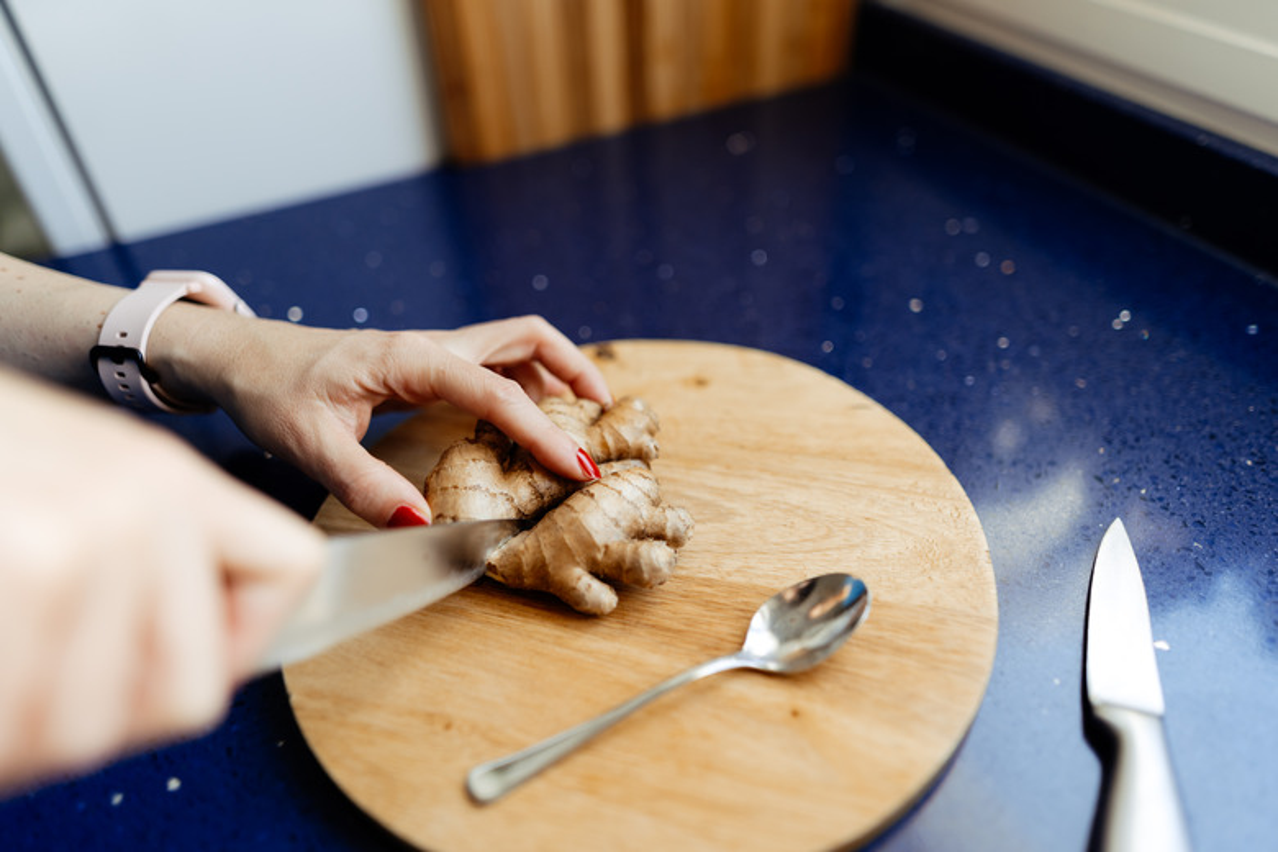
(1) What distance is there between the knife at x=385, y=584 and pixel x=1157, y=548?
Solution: 26.3 centimetres.
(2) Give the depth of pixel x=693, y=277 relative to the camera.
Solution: 54.8 centimetres.
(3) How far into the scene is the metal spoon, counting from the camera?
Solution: 31.8 centimetres.
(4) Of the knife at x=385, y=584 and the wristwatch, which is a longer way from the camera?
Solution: The wristwatch.
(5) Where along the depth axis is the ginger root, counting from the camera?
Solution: 33.8 centimetres.
